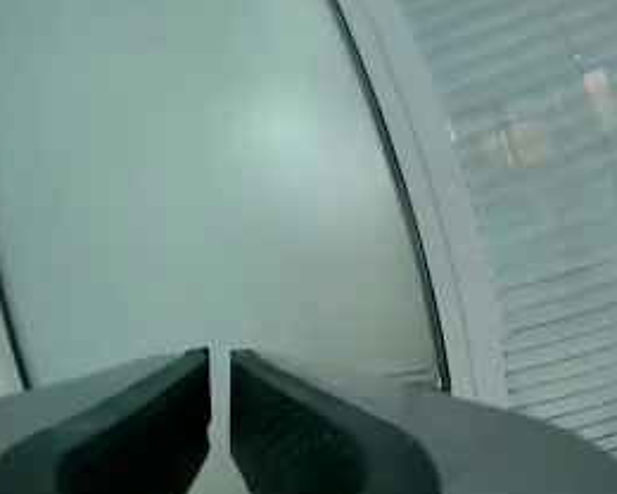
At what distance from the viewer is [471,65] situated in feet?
1.01

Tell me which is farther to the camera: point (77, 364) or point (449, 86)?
point (77, 364)

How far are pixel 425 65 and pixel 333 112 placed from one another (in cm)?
10.5

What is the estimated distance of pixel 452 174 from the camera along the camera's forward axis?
326mm

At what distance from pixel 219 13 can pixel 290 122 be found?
0.576 ft

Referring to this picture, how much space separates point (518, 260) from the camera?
334 millimetres

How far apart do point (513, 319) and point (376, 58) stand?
28.0 cm

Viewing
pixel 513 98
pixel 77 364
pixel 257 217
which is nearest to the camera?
pixel 513 98

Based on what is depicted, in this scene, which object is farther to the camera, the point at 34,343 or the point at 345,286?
the point at 34,343

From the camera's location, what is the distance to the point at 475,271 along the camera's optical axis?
33.6 cm

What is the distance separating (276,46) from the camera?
0.37 m

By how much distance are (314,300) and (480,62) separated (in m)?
0.30

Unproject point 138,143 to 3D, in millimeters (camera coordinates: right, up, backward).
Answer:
(-237, 142, -450)

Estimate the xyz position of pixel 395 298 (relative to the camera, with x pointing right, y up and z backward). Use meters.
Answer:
(0.091, -0.054, -0.390)

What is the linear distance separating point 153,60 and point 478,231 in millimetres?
447

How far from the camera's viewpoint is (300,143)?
38.5 centimetres

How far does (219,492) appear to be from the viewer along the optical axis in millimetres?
539

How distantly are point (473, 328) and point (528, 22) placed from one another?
0.937ft

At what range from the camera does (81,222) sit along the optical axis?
515 millimetres

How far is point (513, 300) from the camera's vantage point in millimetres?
341

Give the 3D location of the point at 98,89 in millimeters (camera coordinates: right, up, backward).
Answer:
(-321, 241, -453)

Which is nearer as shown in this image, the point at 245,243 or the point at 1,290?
the point at 245,243

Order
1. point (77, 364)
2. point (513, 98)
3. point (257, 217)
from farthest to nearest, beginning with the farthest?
point (77, 364)
point (257, 217)
point (513, 98)
